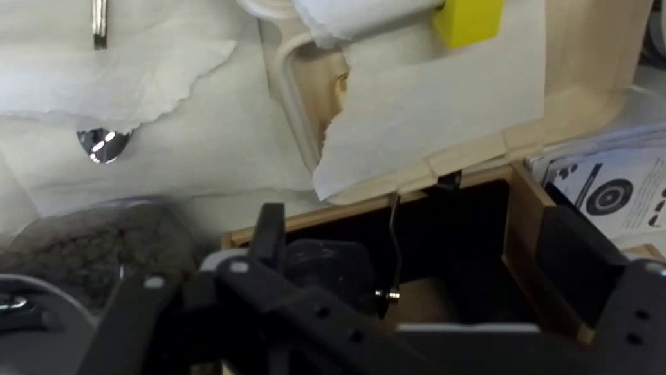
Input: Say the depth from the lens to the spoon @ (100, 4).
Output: 10 inches
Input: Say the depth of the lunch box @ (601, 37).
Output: 12 inches
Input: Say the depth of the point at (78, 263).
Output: 11 inches
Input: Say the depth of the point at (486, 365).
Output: 3 inches
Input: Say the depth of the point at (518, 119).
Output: 12 inches
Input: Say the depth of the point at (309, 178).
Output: 14 inches
